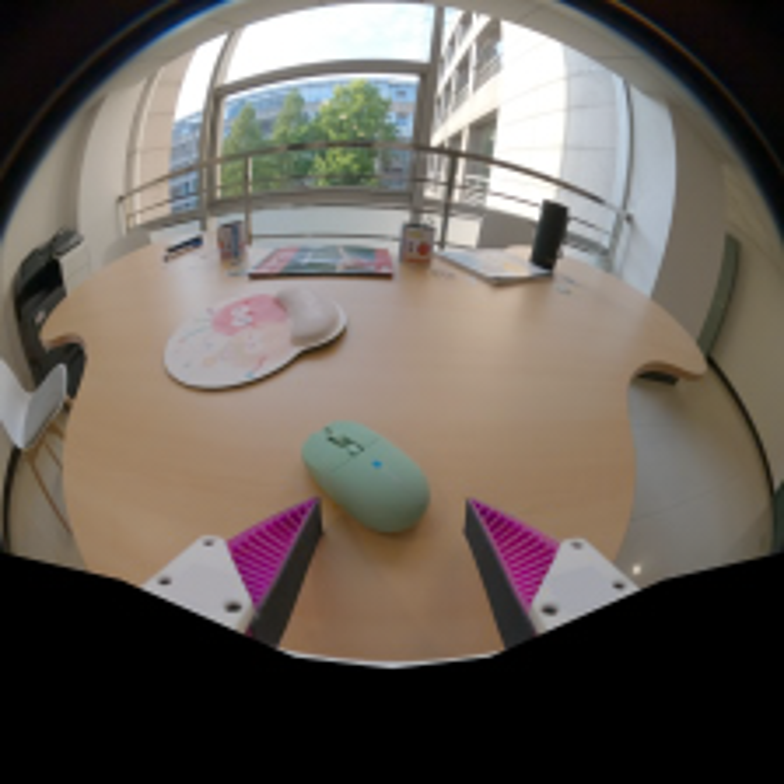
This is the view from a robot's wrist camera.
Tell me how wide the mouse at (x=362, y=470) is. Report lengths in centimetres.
Around 5.2 centimetres, I'd say.
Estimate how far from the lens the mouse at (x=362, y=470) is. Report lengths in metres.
I'd estimate 0.193 metres.
